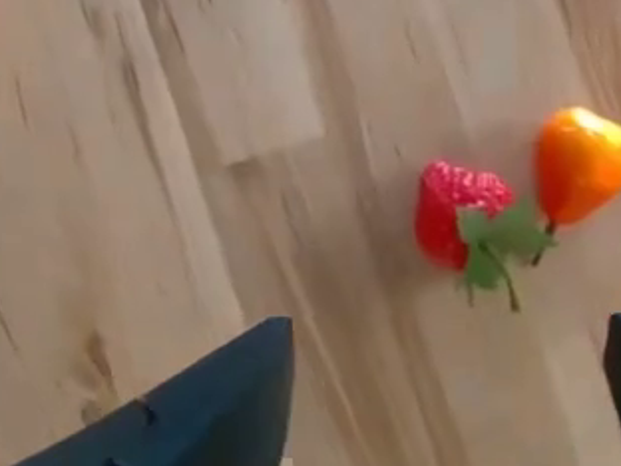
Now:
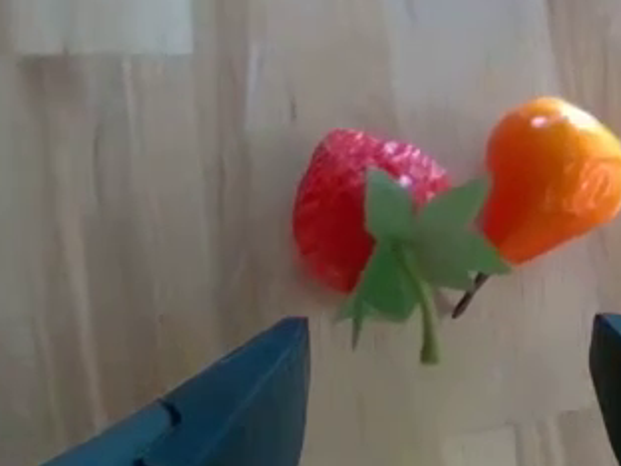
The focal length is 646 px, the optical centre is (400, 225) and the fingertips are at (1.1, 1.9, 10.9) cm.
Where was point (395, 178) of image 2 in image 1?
[473, 202]
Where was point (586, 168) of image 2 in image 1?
[603, 157]
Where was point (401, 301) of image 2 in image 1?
[492, 278]
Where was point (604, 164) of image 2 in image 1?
[616, 152]
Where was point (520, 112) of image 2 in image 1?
[551, 123]
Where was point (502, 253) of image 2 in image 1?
[557, 221]
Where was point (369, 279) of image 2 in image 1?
[472, 271]
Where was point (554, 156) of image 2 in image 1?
[580, 152]
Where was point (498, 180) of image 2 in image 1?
[546, 171]
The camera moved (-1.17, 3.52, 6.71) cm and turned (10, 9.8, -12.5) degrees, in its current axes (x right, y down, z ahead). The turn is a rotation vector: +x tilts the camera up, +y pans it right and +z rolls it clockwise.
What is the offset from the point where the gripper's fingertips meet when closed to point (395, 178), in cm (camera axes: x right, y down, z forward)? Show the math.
In image 1: (473, 202)
Lens distortion: small
Corrected for the turn = (473, 202) rotated by (-10, -9.8, 12.5) degrees = (354, 319)
Disparity in y = 319 - 178 = 141 px
Pixels from centre = 319 - 225 = 94 px
Depth = (focal length · move down - pixels from centre · move ahead) / disparity = (646 · 3.52 - 94 · 6.71) / 141 = (2273.92 - 630.74) / 141 = 1643.18 / 141 = 11.7 cm
Right of the camera = (x - centre x) · depth / focal length = (395 - 400) · 11.7 / 646 = -0.1 cm
Down from the camera = (y - centre y) · depth / focal length = (178 - 225) · 11.7 / 646 = -0.9 cm
Offset = (right, down, depth) - fingertips = (-0.1, -0.9, 11.7) - (1.1, 1.9, 10.9) = (-1.2, -2.8, 0.8) cm
Between the fingers? no
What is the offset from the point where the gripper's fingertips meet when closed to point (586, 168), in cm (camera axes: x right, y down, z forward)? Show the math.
In image 1: (603, 157)
Lens distortion: small
Corrected for the turn = (603, 157) rotated by (-10, -9.8, 12.5) degrees = (485, 302)
Disparity in y = 302 - 168 = 134 px
Pixels from centre = 302 - 225 = 77 px
Depth = (focal length · move down - pixels from centre · move ahead) / disparity = (646 · 3.52 - 77 · 6.71) / 134 = (2273.92 - 516.67) / 134 = 1757.25 / 134 = 13.1 cm
Right of the camera = (x - centre x) · depth / focal length = (586 - 400) · 13.1 / 646 = 3.8 cm
Down from the camera = (y - centre y) · depth / focal length = (168 - 225) · 13.1 / 646 = -1.2 cm
Offset = (right, down, depth) - fingertips = (3.8, -1.2, 13.1) - (1.1, 1.9, 10.9) = (2.7, -3.1, 2.2) cm
Between the fingers? no
